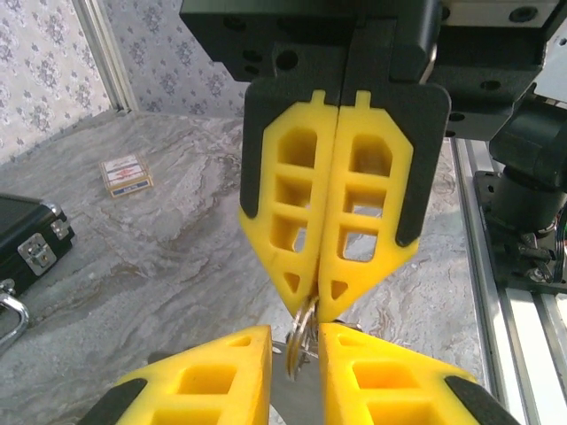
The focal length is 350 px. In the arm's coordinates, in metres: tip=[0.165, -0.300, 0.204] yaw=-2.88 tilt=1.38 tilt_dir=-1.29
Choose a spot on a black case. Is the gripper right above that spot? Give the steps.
Black case: pixel (36, 232)
Spot straight below the gripper: (294, 356)
Offset right in the picture ≈ -0.272 m
Offset up in the picture ≈ 0.215 m
Picture right, in the arm's axes = (cos(yaw), sin(yaw)) = (cos(-2.88), sin(-2.88)) = (-0.966, -0.259)
Picture up, in the arm's axes = (-sin(yaw), cos(yaw)) = (0.259, -0.966)
Move = offset right × picture right + offset up × picture up = -0.272 × (-0.966, -0.259) + 0.215 × (0.259, -0.966) = (0.318, -0.137) m
Goal = tip + move = (0.165, -0.300) + (0.318, -0.137) = (0.483, -0.437) m
Length of the move = √(0.318² + (-0.137)²) = 0.346 m
Lined up (within 0.02 m)? 0.346 ≥ 0.02, so no
